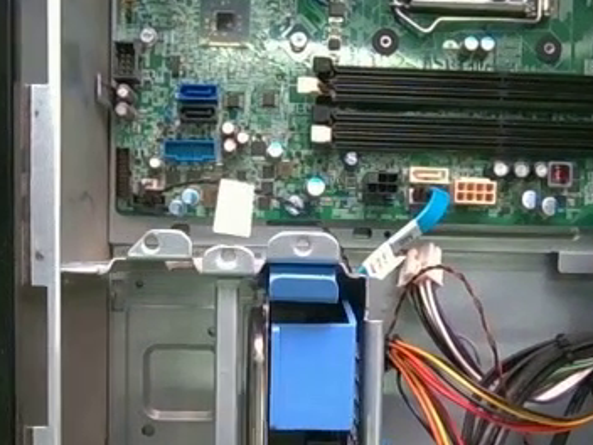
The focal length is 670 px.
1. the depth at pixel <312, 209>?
About 30.8 centimetres.
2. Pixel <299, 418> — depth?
About 16.1 centimetres.
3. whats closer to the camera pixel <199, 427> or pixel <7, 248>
Pixel <7, 248>.
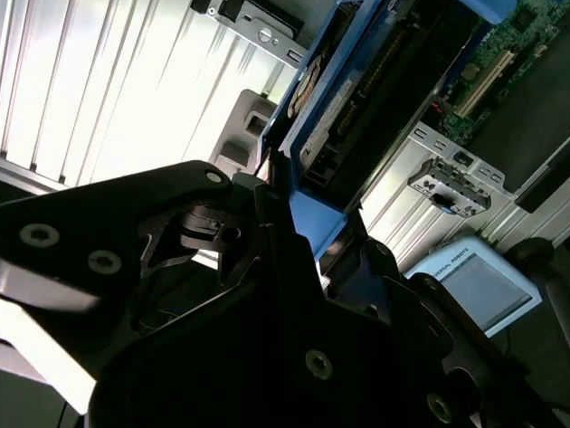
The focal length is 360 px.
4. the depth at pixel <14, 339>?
About 6.6 centimetres.
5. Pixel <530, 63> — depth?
About 42.6 centimetres.
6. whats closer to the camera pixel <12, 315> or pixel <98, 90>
Pixel <12, 315>.
